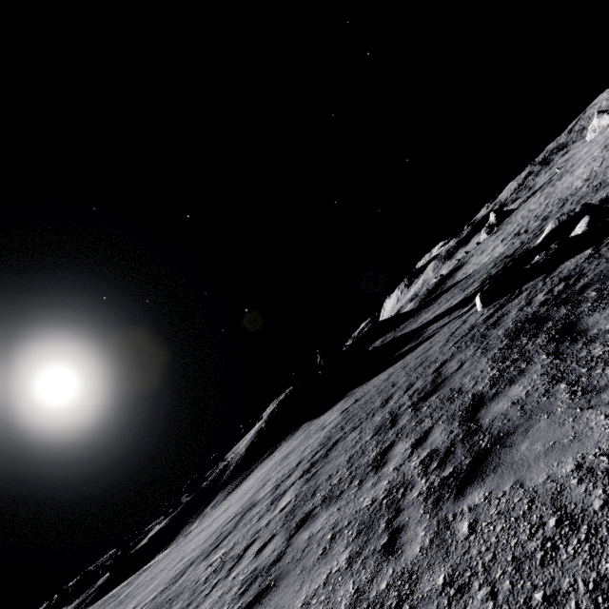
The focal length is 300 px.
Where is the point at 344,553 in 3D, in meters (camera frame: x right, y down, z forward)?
(0.56, 3.43, 4.20)

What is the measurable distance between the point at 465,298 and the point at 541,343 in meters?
17.4

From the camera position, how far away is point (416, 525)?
3666mm

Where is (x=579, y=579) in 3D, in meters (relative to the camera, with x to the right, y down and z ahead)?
(1.84, 1.84, 2.03)

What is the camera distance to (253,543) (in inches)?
283

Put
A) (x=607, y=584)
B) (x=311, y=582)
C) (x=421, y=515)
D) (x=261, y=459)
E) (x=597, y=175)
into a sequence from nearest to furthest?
(x=607, y=584)
(x=421, y=515)
(x=311, y=582)
(x=261, y=459)
(x=597, y=175)

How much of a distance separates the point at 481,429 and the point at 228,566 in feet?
21.7

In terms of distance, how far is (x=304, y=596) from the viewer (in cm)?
399

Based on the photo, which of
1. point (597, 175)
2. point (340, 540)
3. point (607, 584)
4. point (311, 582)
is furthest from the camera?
point (597, 175)

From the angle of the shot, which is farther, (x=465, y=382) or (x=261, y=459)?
(x=261, y=459)

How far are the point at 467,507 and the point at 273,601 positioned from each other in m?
3.20

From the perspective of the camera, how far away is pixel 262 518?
8578 millimetres

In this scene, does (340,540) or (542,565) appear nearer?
(542,565)

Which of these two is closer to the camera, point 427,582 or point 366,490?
point 427,582

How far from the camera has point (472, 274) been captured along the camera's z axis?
44031 millimetres

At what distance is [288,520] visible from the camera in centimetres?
683

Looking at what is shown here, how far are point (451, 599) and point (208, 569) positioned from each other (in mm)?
8070

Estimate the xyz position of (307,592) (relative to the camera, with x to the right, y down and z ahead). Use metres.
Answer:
(0.04, 3.78, 4.00)

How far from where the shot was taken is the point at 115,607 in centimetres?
1298

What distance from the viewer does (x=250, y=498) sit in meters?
12.2

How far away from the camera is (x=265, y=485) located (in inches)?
484

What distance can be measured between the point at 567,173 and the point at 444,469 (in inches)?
3349

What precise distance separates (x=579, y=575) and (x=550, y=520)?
1.71ft
